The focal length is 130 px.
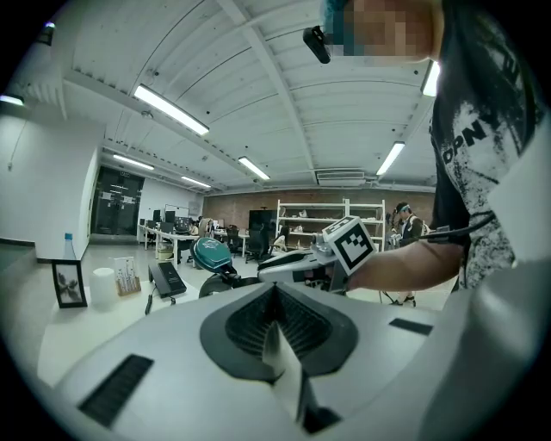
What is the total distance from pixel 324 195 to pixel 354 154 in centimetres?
162.2

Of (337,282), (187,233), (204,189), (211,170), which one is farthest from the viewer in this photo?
(204,189)

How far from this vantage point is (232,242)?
4.414m

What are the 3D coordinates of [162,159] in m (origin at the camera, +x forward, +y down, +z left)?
(3.087, -1.852, 3.465)

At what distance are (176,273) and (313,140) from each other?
2.918 m

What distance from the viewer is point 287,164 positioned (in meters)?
3.476

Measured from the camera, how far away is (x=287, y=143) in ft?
8.319

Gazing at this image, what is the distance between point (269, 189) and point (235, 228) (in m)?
1.842

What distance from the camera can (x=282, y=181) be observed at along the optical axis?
4.461m

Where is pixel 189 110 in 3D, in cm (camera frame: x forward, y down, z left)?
(156.0, -181.9, 140.5)

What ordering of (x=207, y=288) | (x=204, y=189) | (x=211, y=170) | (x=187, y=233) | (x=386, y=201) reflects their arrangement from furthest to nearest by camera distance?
(x=204, y=189) > (x=211, y=170) > (x=386, y=201) > (x=187, y=233) > (x=207, y=288)

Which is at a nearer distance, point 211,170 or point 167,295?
point 167,295

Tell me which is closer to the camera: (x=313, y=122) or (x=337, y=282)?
(x=337, y=282)

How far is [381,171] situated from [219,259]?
350.1 cm

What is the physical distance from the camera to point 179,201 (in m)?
4.676

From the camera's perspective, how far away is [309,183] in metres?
4.214

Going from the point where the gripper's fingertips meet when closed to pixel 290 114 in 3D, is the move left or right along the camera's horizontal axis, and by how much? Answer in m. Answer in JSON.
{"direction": "right", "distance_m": 0.229}

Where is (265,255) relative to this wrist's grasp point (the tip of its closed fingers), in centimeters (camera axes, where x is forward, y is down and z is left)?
(287.6, 79.7, 20.4)

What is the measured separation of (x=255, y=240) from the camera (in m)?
3.786

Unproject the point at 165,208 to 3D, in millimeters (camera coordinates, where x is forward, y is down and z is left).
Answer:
(4291, -415, 4302)

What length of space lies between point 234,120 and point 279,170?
7.181 ft

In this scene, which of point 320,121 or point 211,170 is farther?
point 211,170

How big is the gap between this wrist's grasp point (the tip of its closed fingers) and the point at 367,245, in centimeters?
14.8

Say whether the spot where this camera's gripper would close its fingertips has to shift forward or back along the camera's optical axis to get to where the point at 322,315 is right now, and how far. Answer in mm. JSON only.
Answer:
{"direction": "back", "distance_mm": 48}

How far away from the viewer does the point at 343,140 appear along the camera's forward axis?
7.195 ft

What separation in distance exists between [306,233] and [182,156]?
420.8 centimetres

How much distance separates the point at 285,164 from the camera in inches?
136.00
